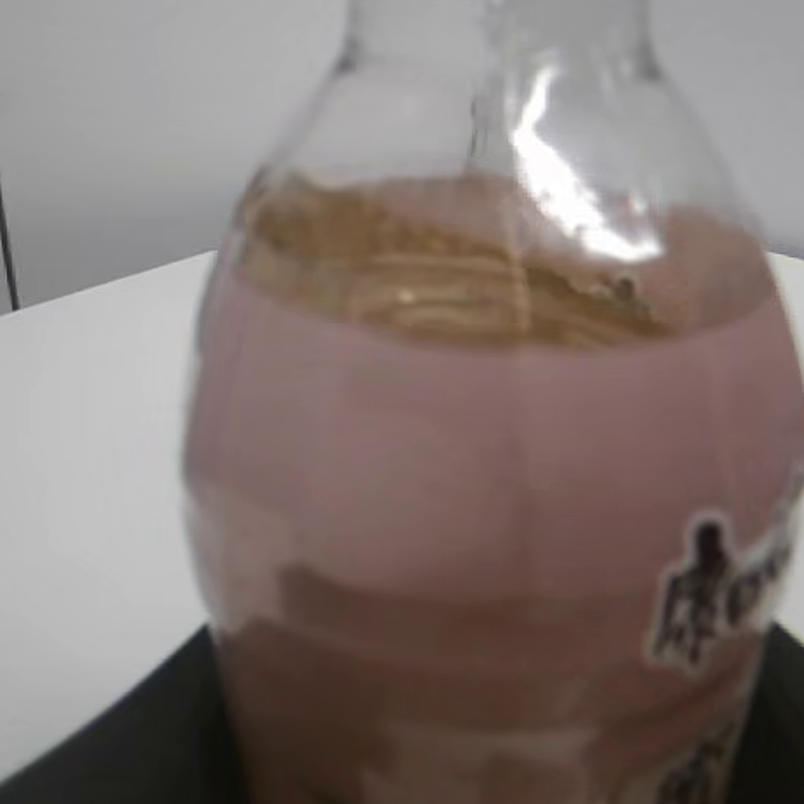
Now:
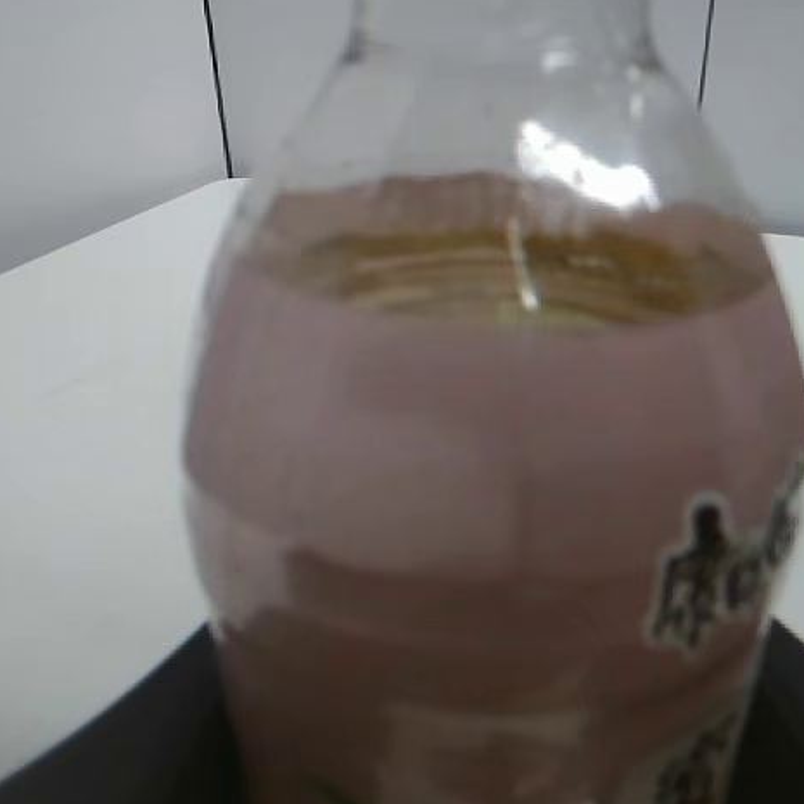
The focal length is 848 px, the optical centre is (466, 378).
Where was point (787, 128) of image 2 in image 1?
out of view
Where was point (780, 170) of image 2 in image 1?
out of view
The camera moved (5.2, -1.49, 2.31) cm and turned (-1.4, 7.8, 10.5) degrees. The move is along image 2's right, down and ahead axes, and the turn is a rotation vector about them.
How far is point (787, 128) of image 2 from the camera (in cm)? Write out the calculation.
Same point in image 1: out of view, so can't triangulate
Estimated depth ≈ 48.7 cm
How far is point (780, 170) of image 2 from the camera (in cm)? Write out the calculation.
Same point in image 1: out of view, so can't triangulate
Estimated depth ≈ 49.8 cm
